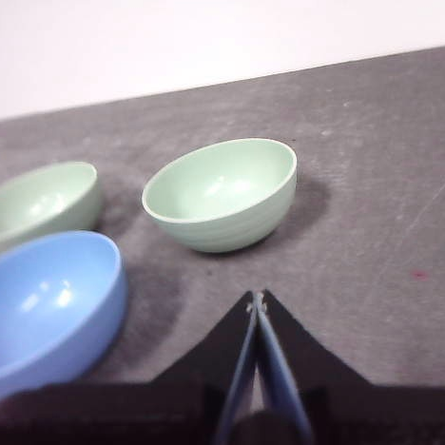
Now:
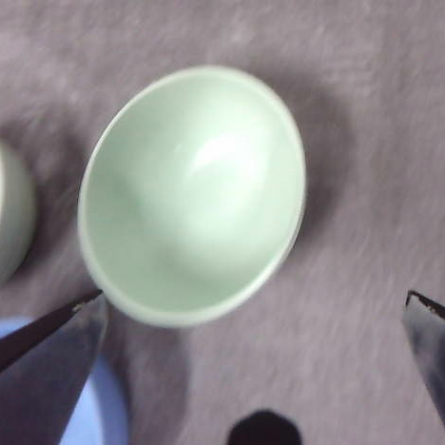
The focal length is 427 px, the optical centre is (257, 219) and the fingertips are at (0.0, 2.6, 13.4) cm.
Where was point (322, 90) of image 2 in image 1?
[311, 180]
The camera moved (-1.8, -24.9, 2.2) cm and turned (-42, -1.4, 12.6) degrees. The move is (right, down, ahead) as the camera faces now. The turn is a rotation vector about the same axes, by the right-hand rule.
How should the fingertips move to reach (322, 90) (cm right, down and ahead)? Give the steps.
Match in image 1: (311, 180)
Lens distortion: small
Corrected for the turn = (311, 180) rotated by (42, 1.4, -12.6) degrees = (289, -262)
Shift in y = -262 - 90 = -352 px
Pixels from centre = -262 - 219 = -481 px
Depth = (focal length * move down - pixels from centre * move ahead) / shift = (427 * (-24.9) - (-481) * 2.2) / (-352) = (-10632.3 - (-1058.2)) / (-352) = -9574.1 / (-352) = 27.2 cm
Right of the camera = (x - centre x) * depth / focal length = (322 - 257) * 27.2 / 427 = 4.1 cm
Down from the camera = (y - centre y) * depth / focal length = (90 - 219) * 27.2 / 427 = -8.2 cm
Offset = (right, down, depth) - fingertips = (4.1, -8.2, 27.2) - (0.0, 2.6, 13.4) = (4.1, -10.8, 13.8) cm
Would closing now pinch that exact spot? no
